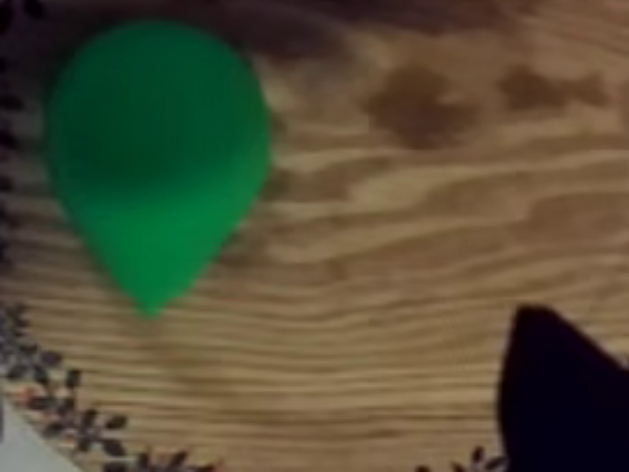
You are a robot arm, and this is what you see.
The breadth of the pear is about 61 millimeters.
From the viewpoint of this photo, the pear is 220 millimeters away.
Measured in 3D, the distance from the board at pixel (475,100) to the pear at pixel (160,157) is 120 millimeters.
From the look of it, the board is 292 millimeters from the camera.
